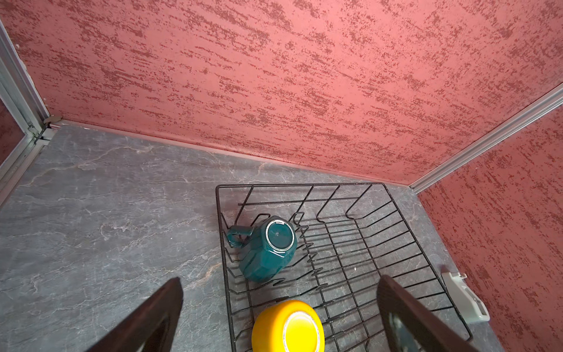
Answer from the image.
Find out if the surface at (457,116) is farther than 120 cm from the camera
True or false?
false
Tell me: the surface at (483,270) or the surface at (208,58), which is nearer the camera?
the surface at (208,58)
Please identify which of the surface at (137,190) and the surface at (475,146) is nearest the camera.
the surface at (137,190)
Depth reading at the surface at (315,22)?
34.0 cm
